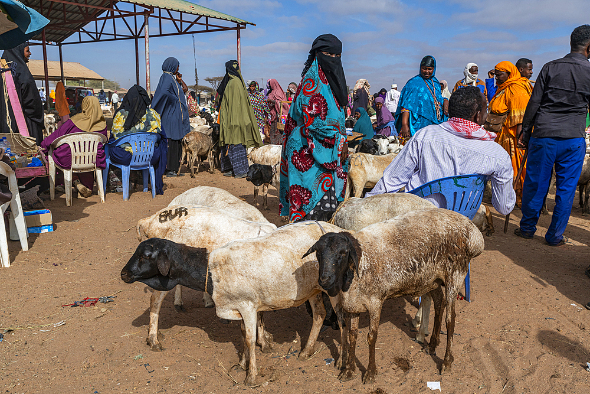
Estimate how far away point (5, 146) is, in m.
5.857
